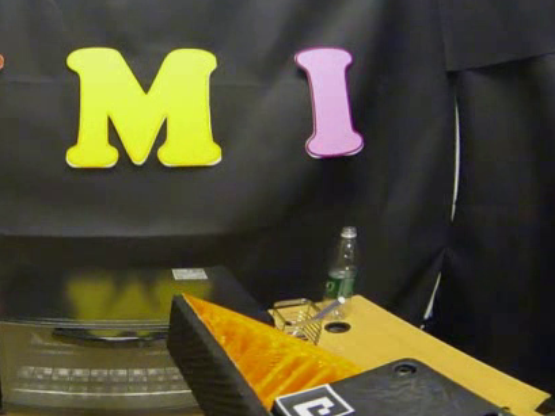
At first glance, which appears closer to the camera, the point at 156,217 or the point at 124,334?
the point at 124,334

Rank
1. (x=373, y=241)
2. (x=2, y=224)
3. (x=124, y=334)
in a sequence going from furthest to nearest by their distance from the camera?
1. (x=373, y=241)
2. (x=2, y=224)
3. (x=124, y=334)

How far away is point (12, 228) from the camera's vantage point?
29.36 inches

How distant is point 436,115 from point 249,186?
54.9cm

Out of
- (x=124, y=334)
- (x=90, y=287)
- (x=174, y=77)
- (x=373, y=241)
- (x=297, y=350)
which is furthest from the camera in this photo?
(x=373, y=241)

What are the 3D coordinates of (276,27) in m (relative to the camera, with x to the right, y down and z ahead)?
(0.022, -0.457, 0.930)

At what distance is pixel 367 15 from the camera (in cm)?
98.7

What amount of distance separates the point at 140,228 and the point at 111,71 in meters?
0.379

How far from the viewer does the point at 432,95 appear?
1070 mm

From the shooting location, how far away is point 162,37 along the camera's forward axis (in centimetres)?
84.1

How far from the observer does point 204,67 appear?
0.890 meters

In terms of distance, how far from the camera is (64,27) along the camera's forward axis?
742mm

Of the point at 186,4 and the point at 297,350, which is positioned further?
the point at 186,4

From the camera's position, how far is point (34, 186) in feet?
2.488

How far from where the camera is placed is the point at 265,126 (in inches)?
37.17

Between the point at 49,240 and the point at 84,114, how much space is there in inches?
12.04

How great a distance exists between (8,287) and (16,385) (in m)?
0.147

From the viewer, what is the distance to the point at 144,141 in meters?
0.852

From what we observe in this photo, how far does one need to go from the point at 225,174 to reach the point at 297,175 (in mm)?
168

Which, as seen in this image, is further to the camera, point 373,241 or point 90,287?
point 373,241

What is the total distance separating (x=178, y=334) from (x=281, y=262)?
0.871m

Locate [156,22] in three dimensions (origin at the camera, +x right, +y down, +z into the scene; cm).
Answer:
(-24.1, -45.5, 83.0)

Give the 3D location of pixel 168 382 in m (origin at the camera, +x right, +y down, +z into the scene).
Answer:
(-0.101, 0.237, 0.469)
